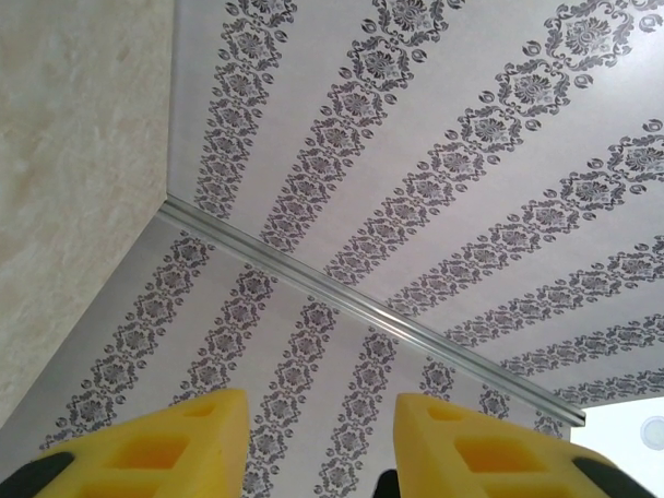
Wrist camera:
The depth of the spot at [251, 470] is 0.669 m.
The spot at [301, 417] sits 0.731 m from the camera.
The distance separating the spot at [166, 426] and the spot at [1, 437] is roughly 0.690 m.
